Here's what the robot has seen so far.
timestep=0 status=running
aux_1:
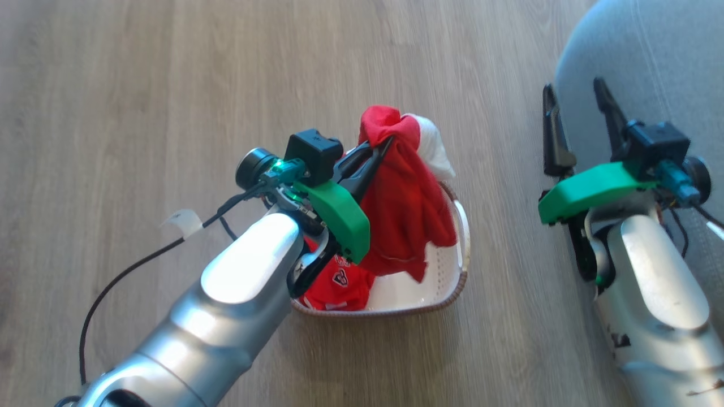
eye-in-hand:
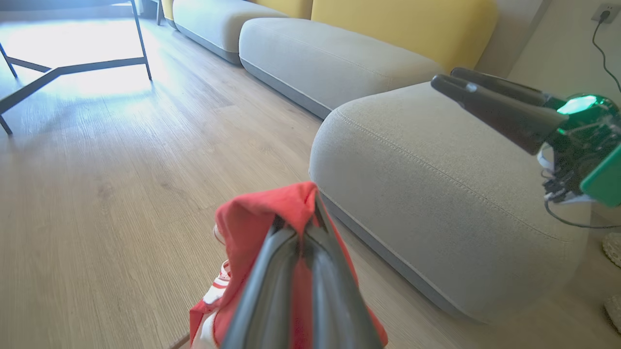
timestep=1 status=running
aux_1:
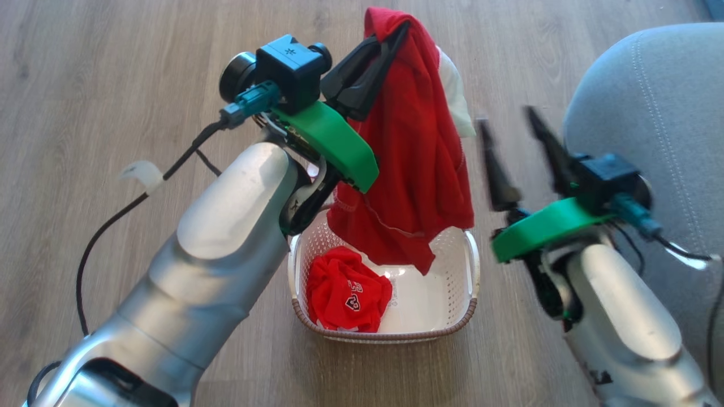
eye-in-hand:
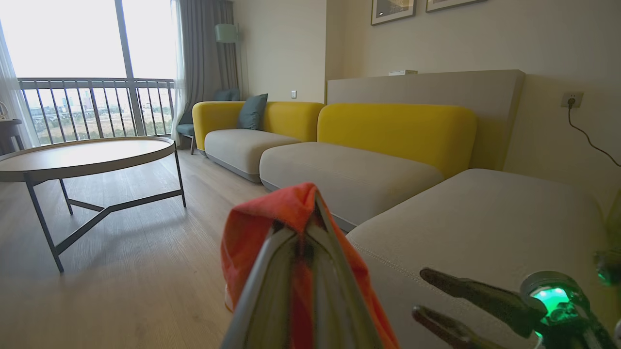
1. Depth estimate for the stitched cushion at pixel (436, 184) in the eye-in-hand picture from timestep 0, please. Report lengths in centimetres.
about 43.6 cm
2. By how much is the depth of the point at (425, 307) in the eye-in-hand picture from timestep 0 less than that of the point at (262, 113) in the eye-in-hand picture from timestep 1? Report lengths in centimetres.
200.6 cm
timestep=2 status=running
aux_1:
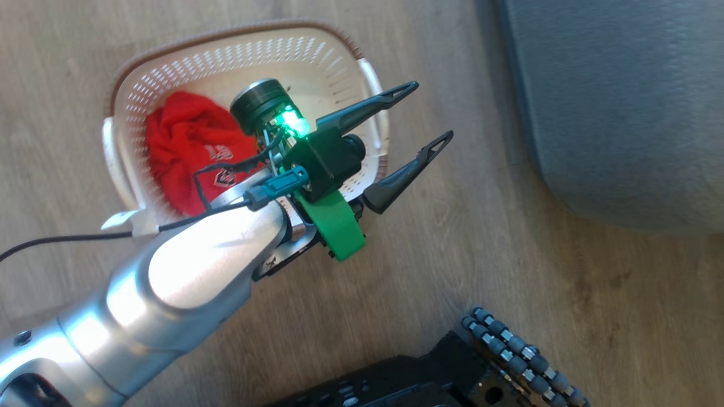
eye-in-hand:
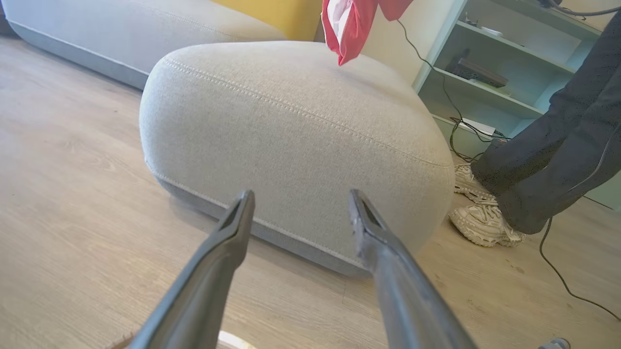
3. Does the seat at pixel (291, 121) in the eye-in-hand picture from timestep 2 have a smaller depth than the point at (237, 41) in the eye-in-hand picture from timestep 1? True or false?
true
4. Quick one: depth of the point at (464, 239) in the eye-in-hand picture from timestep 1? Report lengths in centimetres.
about 58.0 cm
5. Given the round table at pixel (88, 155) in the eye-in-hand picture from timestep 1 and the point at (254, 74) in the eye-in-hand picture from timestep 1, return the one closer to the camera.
the round table at pixel (88, 155) in the eye-in-hand picture from timestep 1
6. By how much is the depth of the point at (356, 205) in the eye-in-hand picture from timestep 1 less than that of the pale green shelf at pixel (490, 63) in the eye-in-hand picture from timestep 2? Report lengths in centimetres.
31.7 cm
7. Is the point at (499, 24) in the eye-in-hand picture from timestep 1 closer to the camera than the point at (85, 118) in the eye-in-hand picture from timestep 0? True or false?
false
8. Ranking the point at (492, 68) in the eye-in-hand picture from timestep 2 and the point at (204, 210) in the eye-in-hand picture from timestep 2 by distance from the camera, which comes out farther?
the point at (492, 68) in the eye-in-hand picture from timestep 2
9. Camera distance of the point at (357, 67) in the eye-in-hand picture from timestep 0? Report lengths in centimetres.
about 94.9 cm
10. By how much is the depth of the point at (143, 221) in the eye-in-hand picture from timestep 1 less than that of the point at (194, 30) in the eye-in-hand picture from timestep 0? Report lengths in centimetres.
48.1 cm
